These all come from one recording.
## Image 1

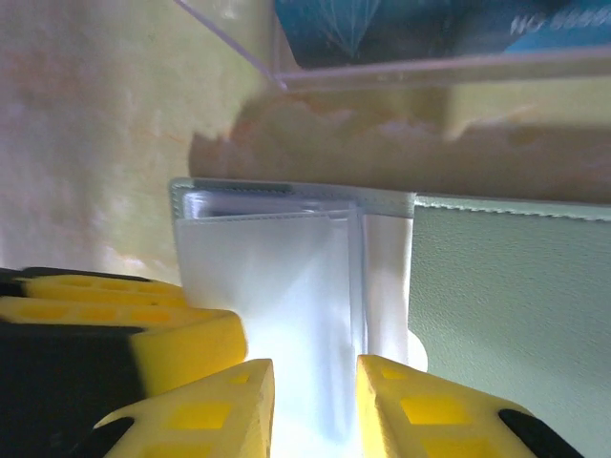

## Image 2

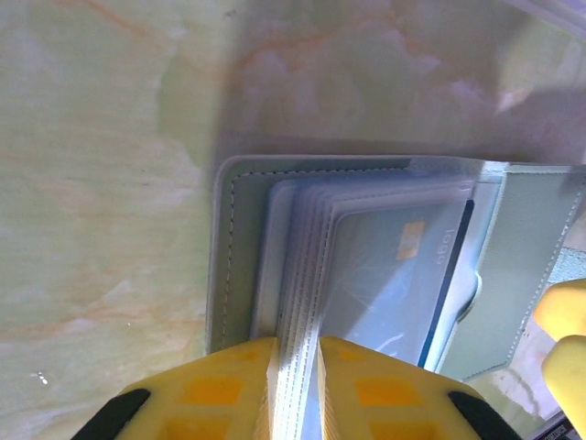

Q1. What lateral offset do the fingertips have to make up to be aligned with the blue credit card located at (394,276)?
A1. Right 2.7 centimeters.

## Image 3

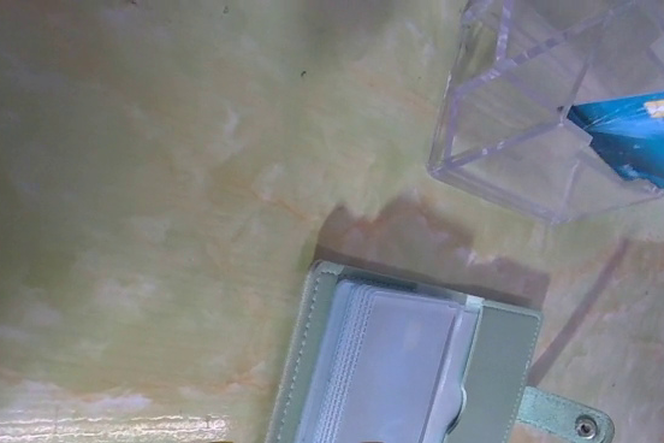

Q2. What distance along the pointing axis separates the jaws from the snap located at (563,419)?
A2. 11.6 centimeters.

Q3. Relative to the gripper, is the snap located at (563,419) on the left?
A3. No.

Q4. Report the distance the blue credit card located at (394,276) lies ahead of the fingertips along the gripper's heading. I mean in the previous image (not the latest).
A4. 1.1 centimeters.

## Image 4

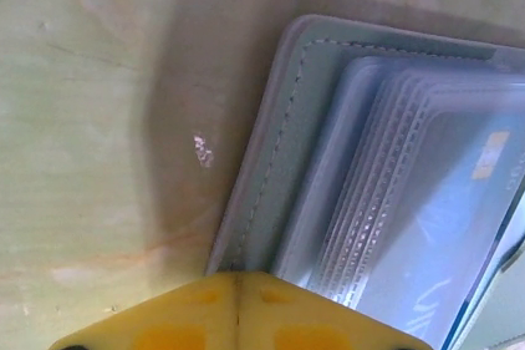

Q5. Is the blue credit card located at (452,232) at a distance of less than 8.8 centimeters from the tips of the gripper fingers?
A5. Yes.

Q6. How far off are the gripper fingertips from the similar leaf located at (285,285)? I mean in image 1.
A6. 3.5 centimeters.

